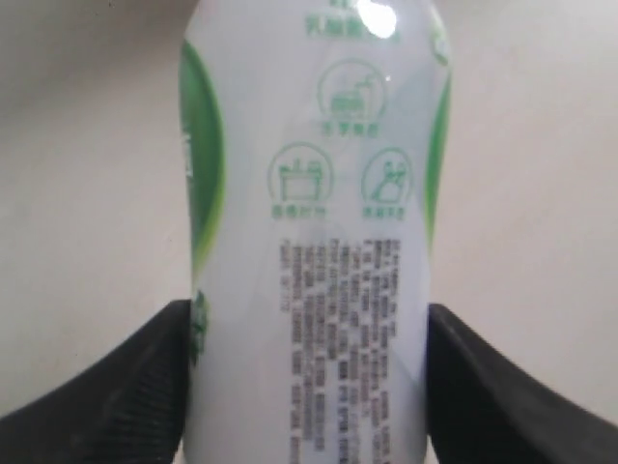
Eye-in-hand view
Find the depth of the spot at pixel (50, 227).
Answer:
9.3in.
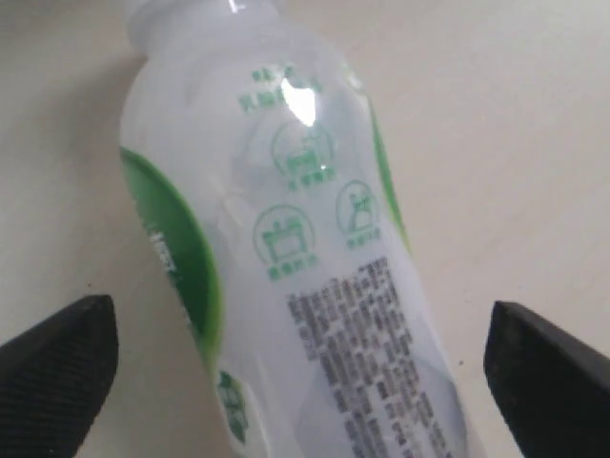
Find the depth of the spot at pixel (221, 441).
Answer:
5.8in.
